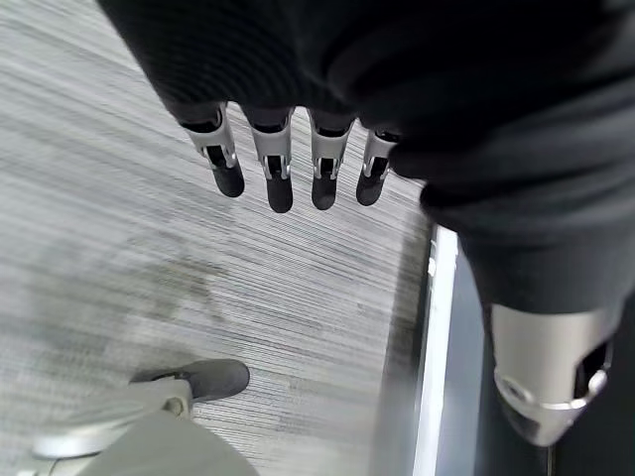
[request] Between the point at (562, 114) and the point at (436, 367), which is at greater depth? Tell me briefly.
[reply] The point at (436, 367), by depth.
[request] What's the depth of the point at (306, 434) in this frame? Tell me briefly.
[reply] Roughly 0.545 m.
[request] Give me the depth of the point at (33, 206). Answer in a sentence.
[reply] Its depth is about 0.454 m.
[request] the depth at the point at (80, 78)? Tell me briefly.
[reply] Around 0.489 m.
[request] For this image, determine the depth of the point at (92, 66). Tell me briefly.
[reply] Looks like 0.496 m.
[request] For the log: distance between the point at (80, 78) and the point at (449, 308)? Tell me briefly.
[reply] About 0.700 m apart.
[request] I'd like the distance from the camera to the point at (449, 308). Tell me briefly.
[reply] Looks like 0.521 m.
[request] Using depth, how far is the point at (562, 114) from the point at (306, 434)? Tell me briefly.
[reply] Just about 0.605 m.
